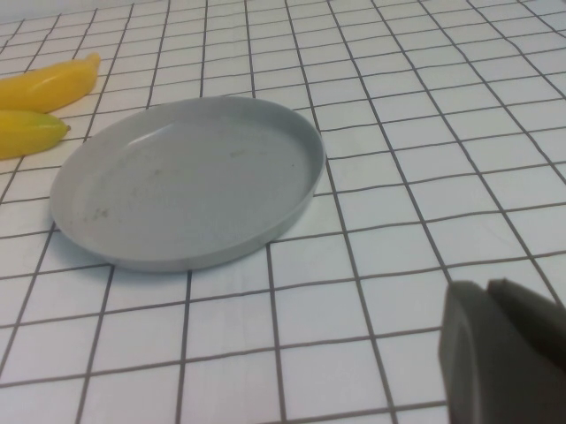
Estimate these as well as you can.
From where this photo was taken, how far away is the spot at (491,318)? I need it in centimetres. It's about 9.7cm away.
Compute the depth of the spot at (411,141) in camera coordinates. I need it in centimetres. About 40.5cm.
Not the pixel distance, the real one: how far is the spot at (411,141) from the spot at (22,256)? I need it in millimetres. My estimate is 284mm.
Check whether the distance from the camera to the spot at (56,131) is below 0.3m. No.
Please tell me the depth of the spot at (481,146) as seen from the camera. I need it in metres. 0.391m or so.
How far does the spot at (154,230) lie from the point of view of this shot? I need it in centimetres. Close to 35.3cm.
